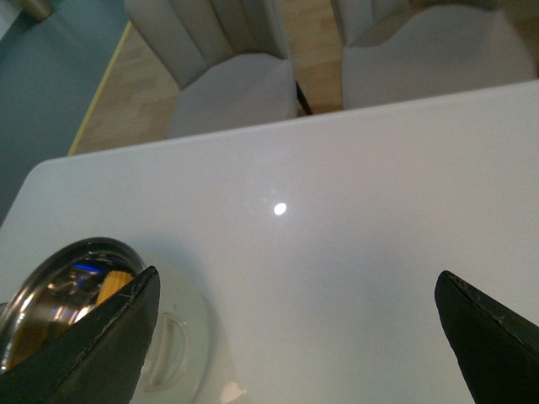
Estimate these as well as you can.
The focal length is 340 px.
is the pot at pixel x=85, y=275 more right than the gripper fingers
Nope

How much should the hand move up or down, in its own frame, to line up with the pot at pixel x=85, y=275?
Down: 9.3 in

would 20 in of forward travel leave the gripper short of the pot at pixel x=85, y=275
Nope

